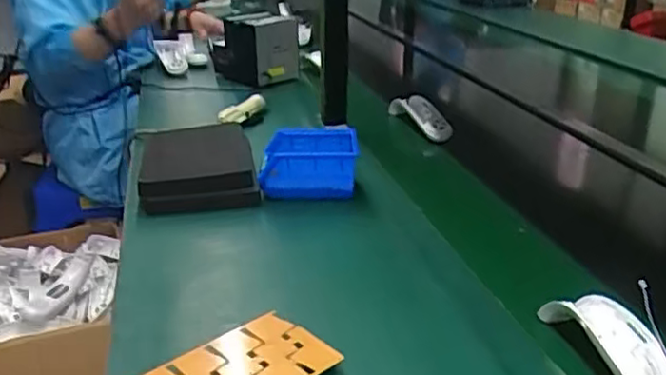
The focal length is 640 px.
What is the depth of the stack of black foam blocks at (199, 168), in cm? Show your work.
Opposite edges: (139, 171), (255, 171)
True span ~ 18.1 cm
Apparent span = 255 - 139 = 116 px
Distance = focal length * true span / apparent span = 640 * 18.1 / 116 = 99.9 cm
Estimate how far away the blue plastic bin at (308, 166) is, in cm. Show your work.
Opposite edges: (260, 169), (355, 169)
True span ~ 13.7 cm
Apparent span = 355 - 260 = 95 px
Distance = focal length * true span / apparent span = 640 * 13.7 / 95 = 92.3 cm
